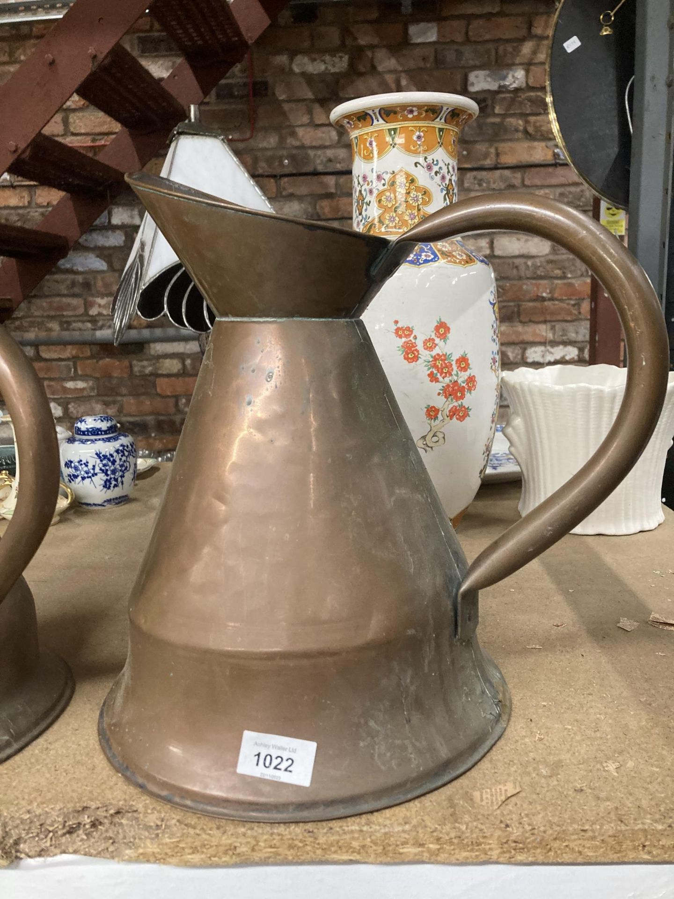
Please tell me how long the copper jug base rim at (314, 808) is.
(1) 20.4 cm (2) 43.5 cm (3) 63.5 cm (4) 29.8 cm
(4) 29.8 cm
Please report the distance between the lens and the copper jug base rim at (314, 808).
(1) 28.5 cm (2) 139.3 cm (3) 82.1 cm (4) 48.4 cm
(3) 82.1 cm
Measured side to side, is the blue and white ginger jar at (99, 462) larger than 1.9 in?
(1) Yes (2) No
(1) Yes
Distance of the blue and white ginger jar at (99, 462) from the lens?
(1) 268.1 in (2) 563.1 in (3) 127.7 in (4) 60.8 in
(4) 60.8 in
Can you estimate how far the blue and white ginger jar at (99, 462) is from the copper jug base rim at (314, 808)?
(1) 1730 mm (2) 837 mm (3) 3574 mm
(2) 837 mm
